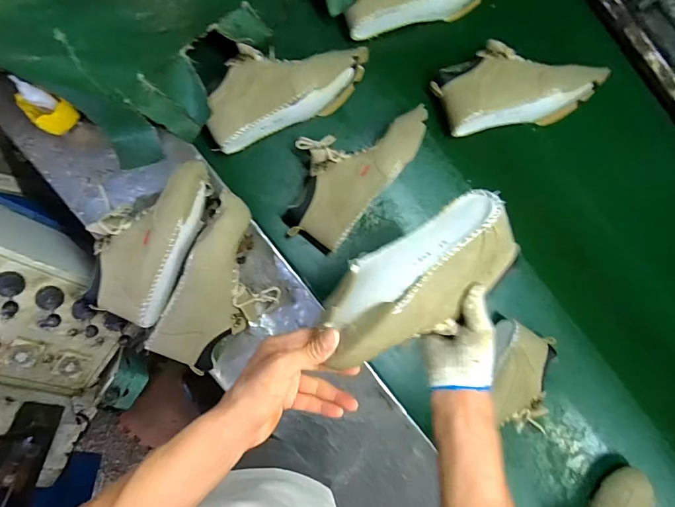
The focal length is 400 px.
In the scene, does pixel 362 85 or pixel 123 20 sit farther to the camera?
pixel 362 85

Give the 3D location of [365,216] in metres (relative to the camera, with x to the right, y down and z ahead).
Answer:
(0.055, -0.072, 0.770)

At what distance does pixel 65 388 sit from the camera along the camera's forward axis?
2.453 feet

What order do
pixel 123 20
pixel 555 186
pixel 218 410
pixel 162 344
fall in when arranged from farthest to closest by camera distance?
pixel 555 186 → pixel 162 344 → pixel 123 20 → pixel 218 410

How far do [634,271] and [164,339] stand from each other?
1.15 meters

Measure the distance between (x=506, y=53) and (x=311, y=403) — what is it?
680 mm

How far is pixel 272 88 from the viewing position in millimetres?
651

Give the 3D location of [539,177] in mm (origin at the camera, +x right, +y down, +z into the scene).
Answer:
(587, -223, 1166)

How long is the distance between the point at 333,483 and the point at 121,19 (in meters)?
0.78

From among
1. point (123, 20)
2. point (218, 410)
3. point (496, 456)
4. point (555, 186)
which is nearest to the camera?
point (218, 410)

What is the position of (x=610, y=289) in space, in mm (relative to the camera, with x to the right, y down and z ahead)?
(769, 101, 1128)

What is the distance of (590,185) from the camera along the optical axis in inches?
42.12

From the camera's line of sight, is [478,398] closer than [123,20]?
Yes

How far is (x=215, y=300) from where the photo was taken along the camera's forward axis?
62.3cm

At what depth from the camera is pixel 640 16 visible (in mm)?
755

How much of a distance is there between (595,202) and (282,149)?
2.838ft

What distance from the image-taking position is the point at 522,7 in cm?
84.7

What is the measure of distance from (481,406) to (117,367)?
694 millimetres

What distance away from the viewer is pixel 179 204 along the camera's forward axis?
60.2 cm

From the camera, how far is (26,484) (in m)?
0.58

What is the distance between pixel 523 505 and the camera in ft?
2.72

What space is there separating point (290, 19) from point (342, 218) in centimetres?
38.4
